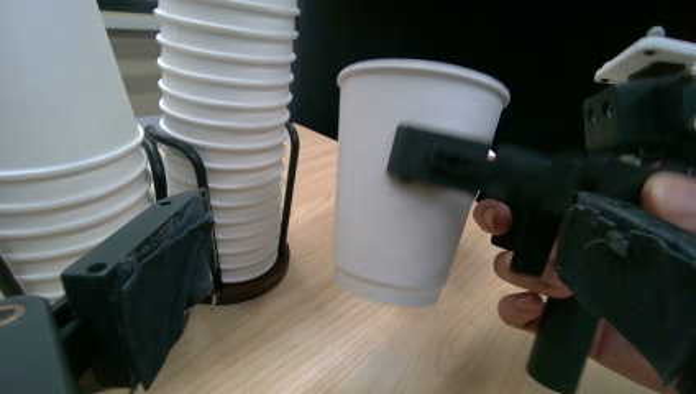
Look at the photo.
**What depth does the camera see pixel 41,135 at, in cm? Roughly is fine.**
15cm.

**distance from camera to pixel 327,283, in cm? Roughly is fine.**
31cm.

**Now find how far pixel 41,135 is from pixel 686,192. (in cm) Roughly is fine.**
24cm.

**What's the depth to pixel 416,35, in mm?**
1151mm.

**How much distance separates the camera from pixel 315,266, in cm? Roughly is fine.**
33cm.

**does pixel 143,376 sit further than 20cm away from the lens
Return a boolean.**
False

